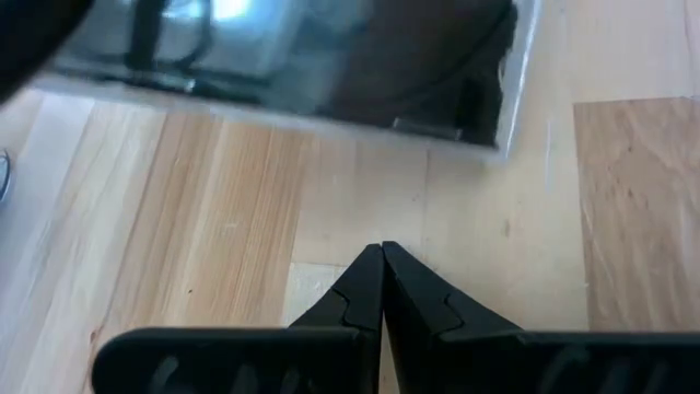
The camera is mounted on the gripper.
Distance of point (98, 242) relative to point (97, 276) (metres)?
0.014 metres

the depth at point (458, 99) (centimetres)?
11.2 centimetres

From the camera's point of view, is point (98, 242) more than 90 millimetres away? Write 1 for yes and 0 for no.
1

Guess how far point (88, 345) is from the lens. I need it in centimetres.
13.6 centimetres

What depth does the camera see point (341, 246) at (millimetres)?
113 millimetres

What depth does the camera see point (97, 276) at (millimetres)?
143 millimetres

